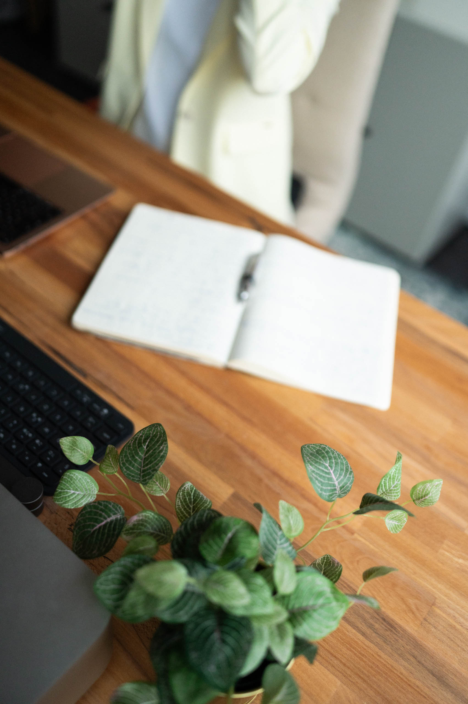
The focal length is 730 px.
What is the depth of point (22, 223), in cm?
76.9
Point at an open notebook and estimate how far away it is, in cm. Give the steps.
Location: (263, 330)
Edges: (100, 268), (393, 341)
Apparent size = √((393 - 100)² + (341 - 268)²) = 302 px
Physical size ≈ 30.1 cm
Depth = focal length × physical size / apparent size = 730 × 30.1 / 302 = 72.8 cm
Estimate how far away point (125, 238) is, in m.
0.779
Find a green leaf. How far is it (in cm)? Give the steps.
Location: (217, 645)
Edges: (212, 608), (224, 691)
Apparent size = √((224 - 212)² + (691 - 608)²) = 84 px
Physical size ≈ 4.8 cm
Depth = focal length × physical size / apparent size = 730 × 4.8 / 84 = 41.7 cm
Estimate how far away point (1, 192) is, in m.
0.786
